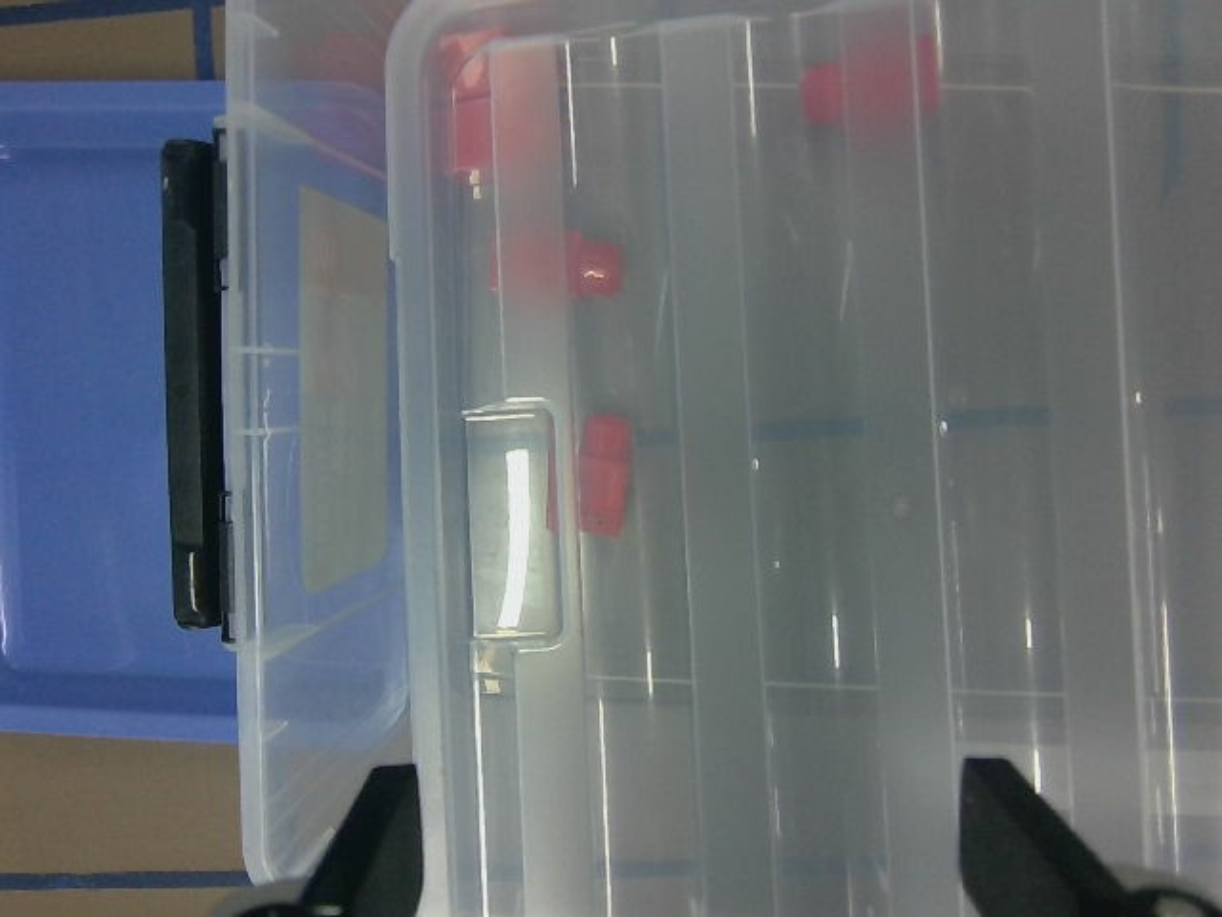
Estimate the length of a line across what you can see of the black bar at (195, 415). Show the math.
True span ≈ 17.0 cm
Edge pixels: (186, 141), (202, 626)
Apparent span = √((202 − 186)² + (626 − 141)²) = 485 px
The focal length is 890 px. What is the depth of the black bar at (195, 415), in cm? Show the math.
Distance = focal length × true span / apparent span = 890 × 17.0 / 485 = 31.2 cm
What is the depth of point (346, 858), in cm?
11.6
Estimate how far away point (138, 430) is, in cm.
46.8
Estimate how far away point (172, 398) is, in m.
0.31
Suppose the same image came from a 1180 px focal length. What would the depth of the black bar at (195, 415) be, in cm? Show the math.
Distance = focal length × true span / apparent span = 1180 × 17.0 / 485 = 41.4 cm
